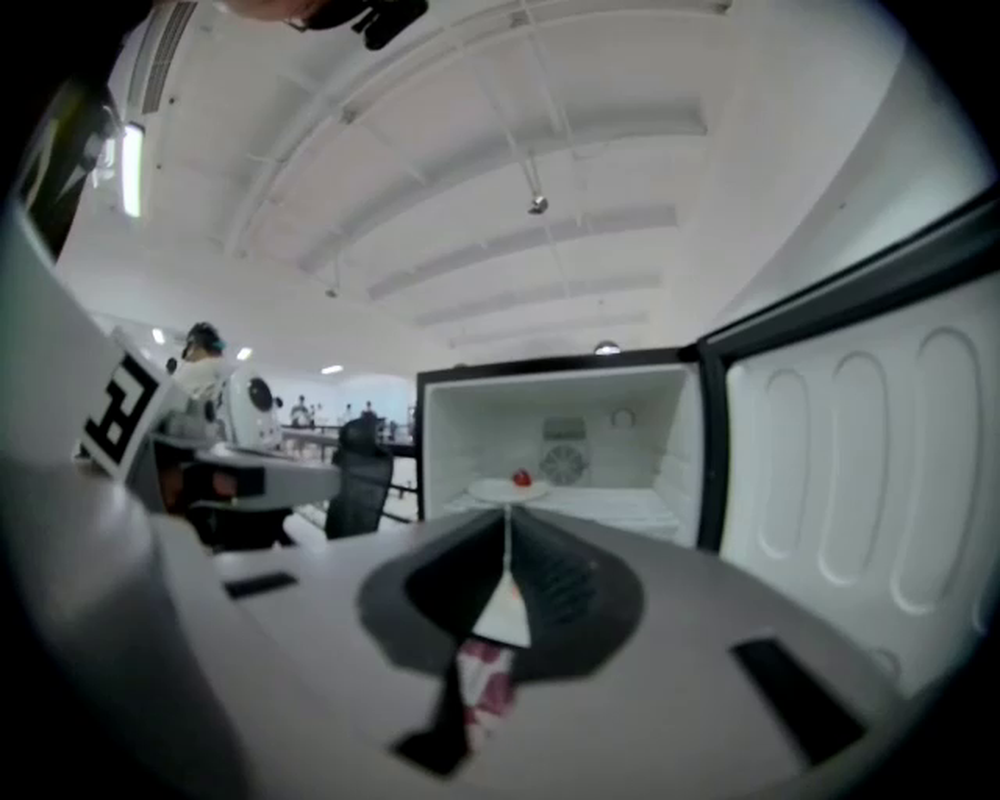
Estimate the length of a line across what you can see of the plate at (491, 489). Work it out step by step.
Actual size ≈ 14.7 cm
Edge pixels: (467, 491), (549, 491)
Size in pixels = 549 - 467 = 82 px
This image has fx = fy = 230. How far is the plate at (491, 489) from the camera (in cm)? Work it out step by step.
Depth = focal length · actual size / size in pixels = 230 · 14.7 / 82 = 41.2 cm
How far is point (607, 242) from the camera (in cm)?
275.0
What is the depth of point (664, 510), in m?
0.283
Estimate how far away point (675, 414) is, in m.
0.272
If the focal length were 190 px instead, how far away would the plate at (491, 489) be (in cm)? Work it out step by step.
Depth = focal length · actual size / size in pixels = 190 · 14.7 / 82 = 34.1 cm
